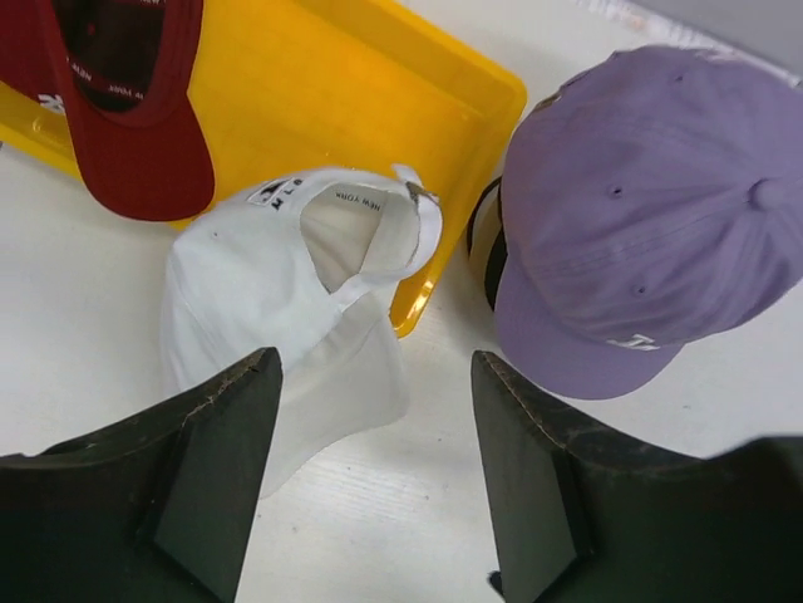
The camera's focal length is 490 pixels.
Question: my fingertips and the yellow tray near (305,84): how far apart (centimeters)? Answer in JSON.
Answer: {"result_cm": 37.6}

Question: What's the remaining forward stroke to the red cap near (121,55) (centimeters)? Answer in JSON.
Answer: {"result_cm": 33.5}

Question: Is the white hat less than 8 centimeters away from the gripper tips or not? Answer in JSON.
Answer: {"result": false}

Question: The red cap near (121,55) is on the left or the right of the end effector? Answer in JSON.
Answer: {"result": "left"}

